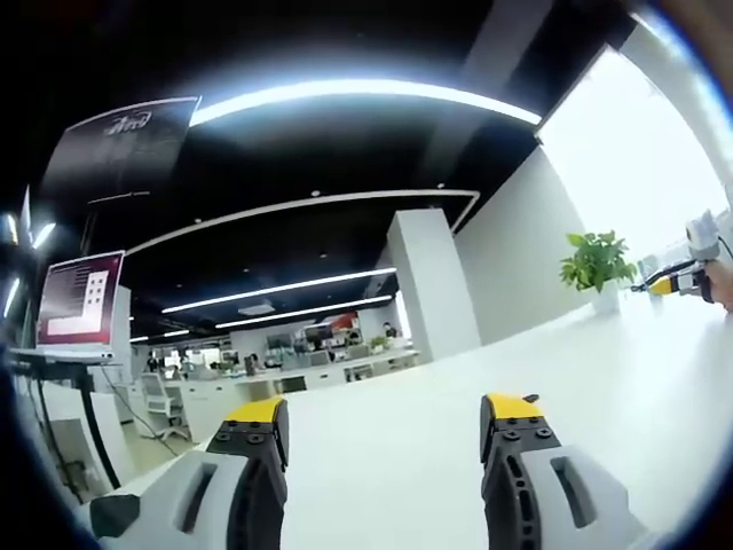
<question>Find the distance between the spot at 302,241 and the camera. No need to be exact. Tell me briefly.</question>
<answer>Maybe 3.3 m.</answer>
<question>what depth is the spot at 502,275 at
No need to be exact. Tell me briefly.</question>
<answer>About 2.9 m.</answer>
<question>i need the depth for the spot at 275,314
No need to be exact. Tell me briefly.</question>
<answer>I'd estimate 4.7 m.</answer>
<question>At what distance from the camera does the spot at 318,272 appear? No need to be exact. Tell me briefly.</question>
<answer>Estimated at 4.3 m.</answer>
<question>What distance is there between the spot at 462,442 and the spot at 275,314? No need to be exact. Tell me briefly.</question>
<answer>I'd say 5.0 m.</answer>
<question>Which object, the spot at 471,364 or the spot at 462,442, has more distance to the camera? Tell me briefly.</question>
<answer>The spot at 471,364, it's more distant.</answer>
